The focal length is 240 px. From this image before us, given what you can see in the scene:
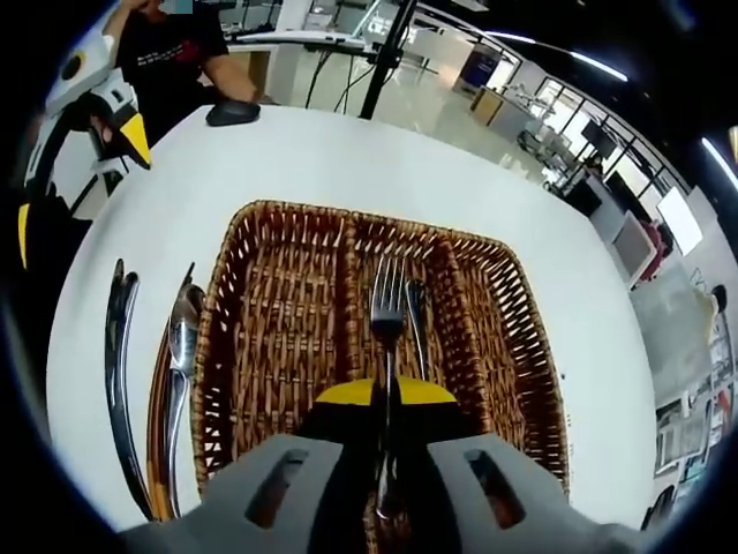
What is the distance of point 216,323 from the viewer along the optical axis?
4.56 inches

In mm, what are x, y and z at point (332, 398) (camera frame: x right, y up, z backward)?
(-21, -53, -90)

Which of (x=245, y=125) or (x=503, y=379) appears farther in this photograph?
(x=245, y=125)

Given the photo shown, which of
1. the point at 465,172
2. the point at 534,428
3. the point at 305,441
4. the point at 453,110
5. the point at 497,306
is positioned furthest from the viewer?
the point at 453,110

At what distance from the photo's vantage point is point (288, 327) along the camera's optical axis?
0.166 meters

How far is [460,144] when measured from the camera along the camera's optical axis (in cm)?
256.2

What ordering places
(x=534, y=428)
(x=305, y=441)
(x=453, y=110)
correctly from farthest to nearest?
(x=453, y=110) > (x=534, y=428) > (x=305, y=441)

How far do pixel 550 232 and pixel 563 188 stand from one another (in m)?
3.696

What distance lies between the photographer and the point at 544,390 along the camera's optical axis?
159mm

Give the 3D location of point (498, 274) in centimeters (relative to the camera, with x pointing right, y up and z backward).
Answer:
(12.2, -0.4, -23.7)

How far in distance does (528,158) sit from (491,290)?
4.492 metres

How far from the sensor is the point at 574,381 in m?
0.225

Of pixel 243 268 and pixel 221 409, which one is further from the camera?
pixel 243 268

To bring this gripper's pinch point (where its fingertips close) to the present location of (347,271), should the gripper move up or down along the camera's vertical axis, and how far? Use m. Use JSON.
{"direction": "up", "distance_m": 0.055}

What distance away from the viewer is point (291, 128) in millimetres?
329

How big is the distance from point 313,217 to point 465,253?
5.73 inches

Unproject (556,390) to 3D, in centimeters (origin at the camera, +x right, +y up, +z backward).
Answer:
(14.6, -10.1, -14.8)

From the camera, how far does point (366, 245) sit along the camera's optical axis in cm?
21.2

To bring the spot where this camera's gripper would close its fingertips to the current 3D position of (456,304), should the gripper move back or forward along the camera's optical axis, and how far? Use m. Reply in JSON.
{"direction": "forward", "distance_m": 0.051}

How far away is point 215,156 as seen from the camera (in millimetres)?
245

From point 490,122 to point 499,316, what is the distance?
4495mm

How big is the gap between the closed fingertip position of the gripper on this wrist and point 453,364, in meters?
0.064

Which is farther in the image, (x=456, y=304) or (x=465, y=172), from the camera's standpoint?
(x=465, y=172)

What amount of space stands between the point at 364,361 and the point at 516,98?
5.717 metres

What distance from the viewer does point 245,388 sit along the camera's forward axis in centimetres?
13.0

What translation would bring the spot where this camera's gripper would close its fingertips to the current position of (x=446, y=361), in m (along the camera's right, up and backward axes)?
(0.040, -0.017, -0.051)

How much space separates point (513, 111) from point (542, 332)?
459.1cm
